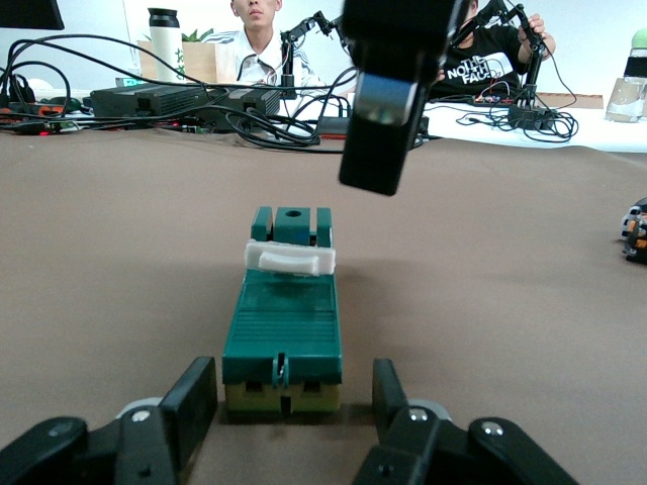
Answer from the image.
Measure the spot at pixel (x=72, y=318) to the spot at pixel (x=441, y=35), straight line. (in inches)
8.3 inches.
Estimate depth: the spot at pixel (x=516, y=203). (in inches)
15.1 inches.
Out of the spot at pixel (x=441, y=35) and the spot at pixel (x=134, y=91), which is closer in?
The spot at pixel (x=441, y=35).
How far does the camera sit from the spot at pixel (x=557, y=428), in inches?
5.9 inches.
